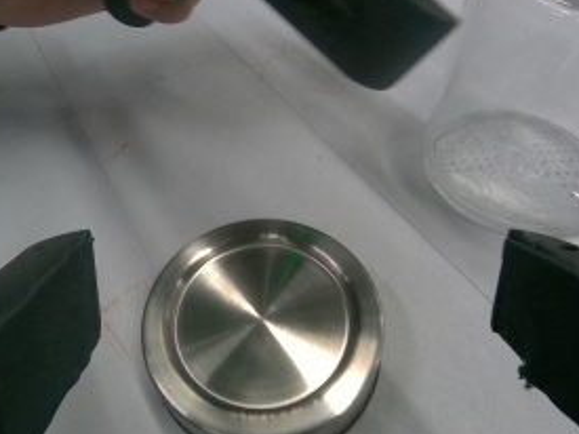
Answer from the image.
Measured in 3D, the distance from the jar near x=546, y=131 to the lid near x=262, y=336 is 15.9 cm.
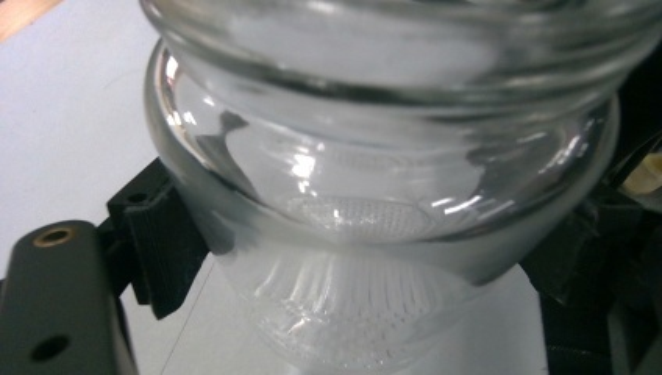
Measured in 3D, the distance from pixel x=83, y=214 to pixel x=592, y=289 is 27.5 cm.
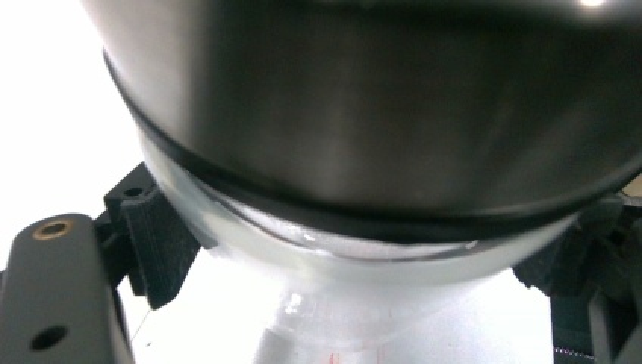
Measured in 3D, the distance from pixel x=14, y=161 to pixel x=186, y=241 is 19.4 cm.
